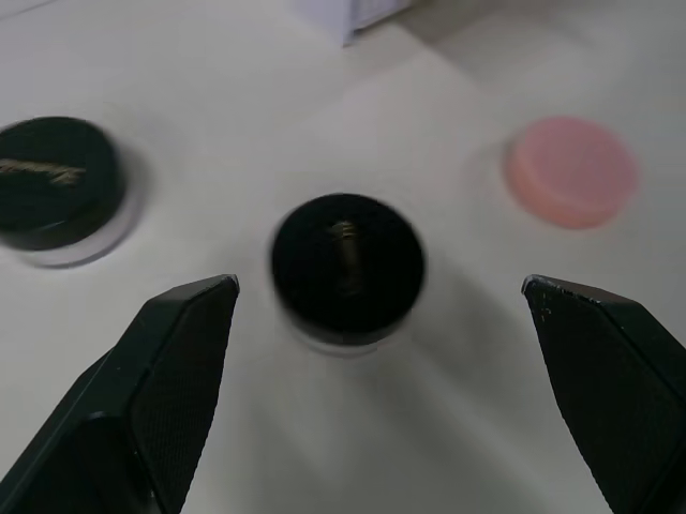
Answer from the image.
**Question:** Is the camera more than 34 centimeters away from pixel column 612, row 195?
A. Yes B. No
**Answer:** B. No

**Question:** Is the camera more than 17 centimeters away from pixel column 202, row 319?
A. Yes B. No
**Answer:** B. No

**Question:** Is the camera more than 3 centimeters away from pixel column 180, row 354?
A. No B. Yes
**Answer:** B. Yes

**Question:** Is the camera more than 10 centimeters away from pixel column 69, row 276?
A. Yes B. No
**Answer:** A. Yes

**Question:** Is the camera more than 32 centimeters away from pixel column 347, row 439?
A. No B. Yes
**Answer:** A. No

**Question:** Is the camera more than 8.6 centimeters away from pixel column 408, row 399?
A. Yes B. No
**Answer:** A. Yes

